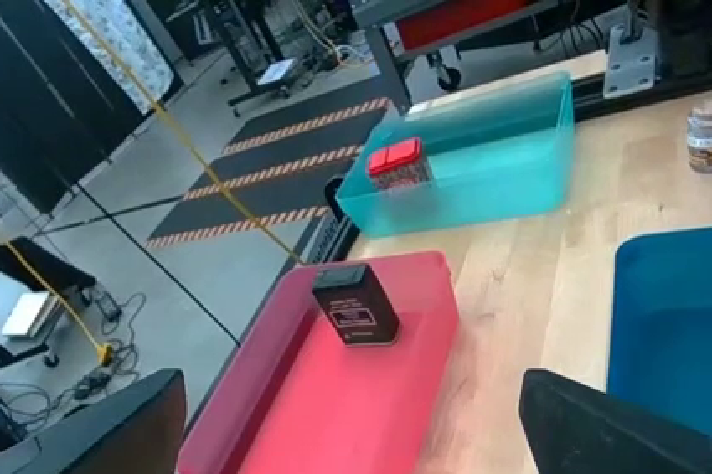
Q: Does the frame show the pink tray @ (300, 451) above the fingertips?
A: No
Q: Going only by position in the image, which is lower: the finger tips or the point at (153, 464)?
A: The point at (153, 464)
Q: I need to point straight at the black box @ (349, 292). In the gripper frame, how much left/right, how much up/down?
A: Right: 3.1 centimeters; down: 10.3 centimeters
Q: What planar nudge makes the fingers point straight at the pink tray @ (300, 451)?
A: Left: 1.3 centimeters; down: 23.4 centimeters
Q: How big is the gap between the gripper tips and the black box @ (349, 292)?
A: 39.6 centimeters
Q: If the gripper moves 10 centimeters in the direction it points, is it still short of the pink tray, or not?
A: Yes
